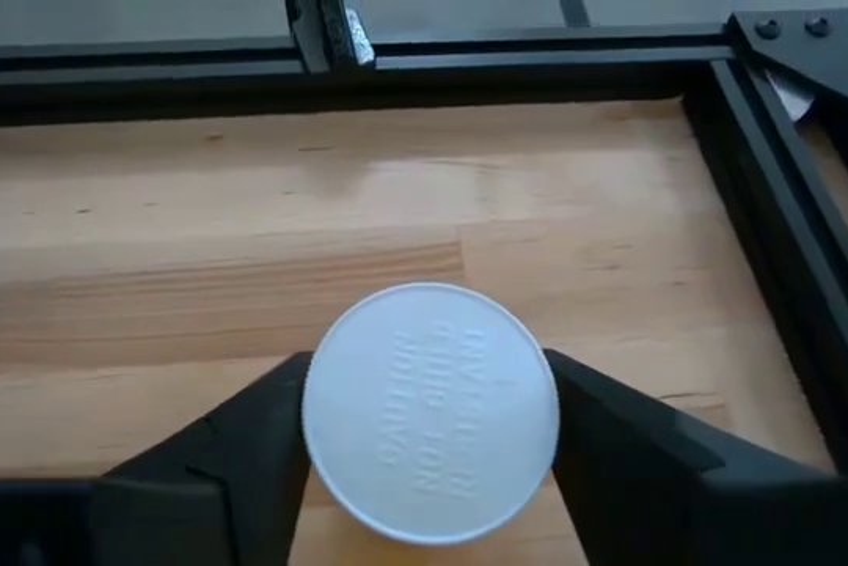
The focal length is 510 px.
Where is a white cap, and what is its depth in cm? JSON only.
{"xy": [431, 400], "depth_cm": 8.9}
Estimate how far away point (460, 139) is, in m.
0.20
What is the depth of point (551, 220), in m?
0.19
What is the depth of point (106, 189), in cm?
18.5
